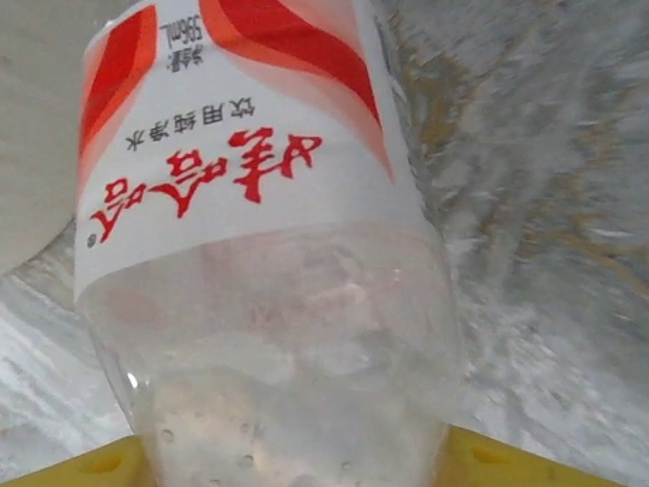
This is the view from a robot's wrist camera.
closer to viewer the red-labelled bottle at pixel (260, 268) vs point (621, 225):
The red-labelled bottle at pixel (260, 268)
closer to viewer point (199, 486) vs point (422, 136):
Point (199, 486)
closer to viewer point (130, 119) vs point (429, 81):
Point (130, 119)
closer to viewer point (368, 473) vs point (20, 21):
Point (368, 473)
